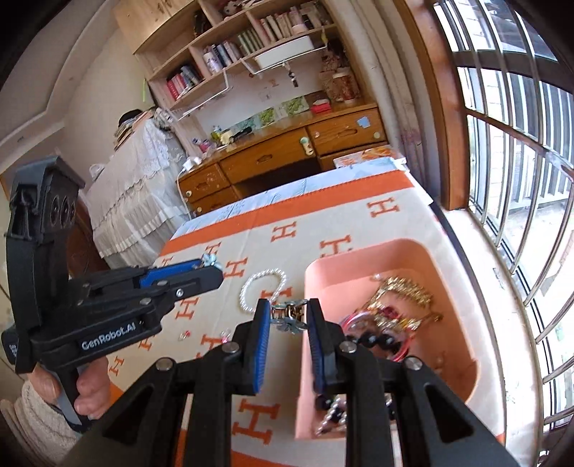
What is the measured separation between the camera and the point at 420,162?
2.667 ft

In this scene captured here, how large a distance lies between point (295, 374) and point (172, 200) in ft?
4.512

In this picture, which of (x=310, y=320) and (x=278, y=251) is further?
(x=278, y=251)

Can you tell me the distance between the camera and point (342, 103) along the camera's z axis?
0.914 m

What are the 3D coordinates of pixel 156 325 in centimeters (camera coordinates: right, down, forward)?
(-6.6, 3.9, 9.2)

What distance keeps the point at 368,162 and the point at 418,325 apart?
1.343ft

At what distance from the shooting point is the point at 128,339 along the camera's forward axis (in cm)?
7.7

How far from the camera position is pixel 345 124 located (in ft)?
2.693

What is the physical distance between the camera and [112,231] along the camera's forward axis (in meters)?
1.464

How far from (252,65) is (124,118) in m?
1.103

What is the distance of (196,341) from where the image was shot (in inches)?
10.90

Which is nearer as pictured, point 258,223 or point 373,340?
point 373,340

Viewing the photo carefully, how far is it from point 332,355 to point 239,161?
1113mm

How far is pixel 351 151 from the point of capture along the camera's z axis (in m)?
0.905

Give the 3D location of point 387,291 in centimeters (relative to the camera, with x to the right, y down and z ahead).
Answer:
(10.6, 4.6, 21.4)

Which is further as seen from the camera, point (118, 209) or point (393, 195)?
point (118, 209)

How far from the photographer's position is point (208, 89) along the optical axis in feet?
3.656

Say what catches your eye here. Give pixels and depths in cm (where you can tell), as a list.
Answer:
- red bangle (373,323)
- silvery flower clip (289,316): 12.4 cm
